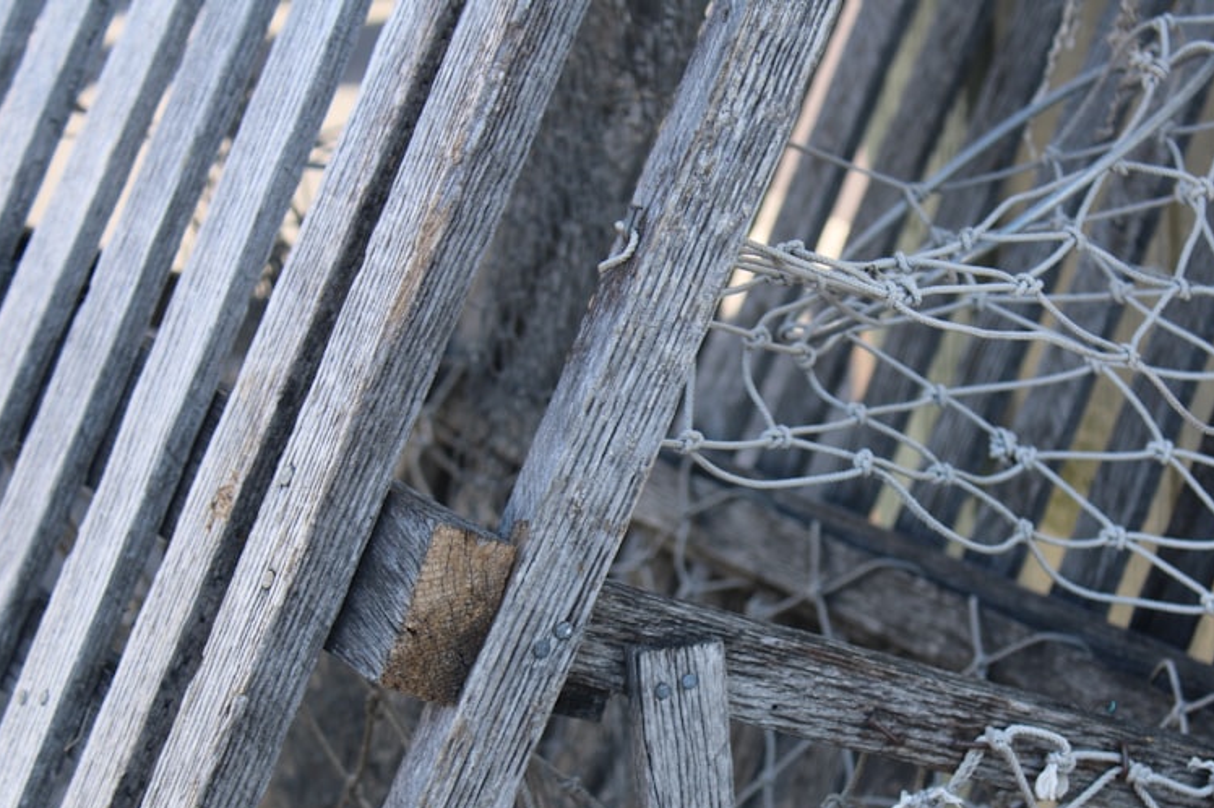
the cut wood end camera distance: 62.2 cm
max dimension of the cut wood end: 4.7 cm
depth to the wooden beam at [914, 706]: 71.0 cm
straight-line distance the cut wood end at [448, 614] to the wooden beam at [914, 706]: 16.0 cm
